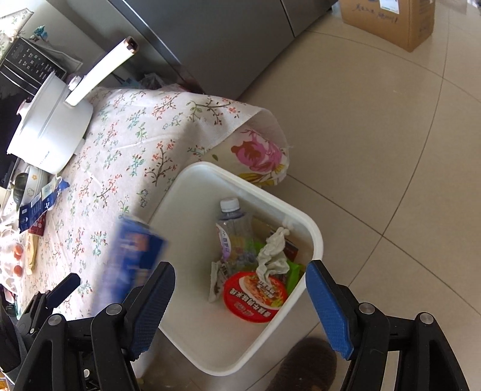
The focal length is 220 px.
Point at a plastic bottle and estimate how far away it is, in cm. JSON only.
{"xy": [234, 228], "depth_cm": 35.7}
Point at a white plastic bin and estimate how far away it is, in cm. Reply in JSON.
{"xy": [216, 340], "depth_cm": 27.4}
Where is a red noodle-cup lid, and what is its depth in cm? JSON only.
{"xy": [251, 299], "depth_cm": 35.8}
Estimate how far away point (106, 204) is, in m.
0.280
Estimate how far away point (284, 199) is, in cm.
50.2
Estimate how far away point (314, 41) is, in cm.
62.4
